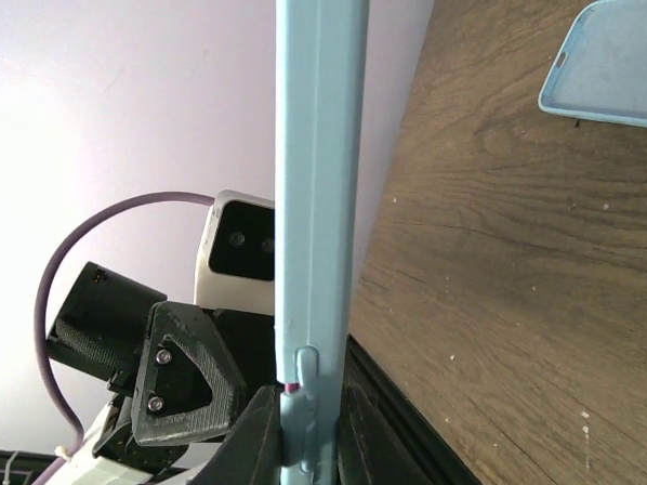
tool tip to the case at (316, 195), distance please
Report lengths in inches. Something like 2.2 inches.
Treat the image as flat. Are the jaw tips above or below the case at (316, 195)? The jaw tips appear below the case at (316, 195) in the image.
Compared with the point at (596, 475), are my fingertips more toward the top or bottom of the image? The fingertips are closer to the top edge than the point at (596, 475).
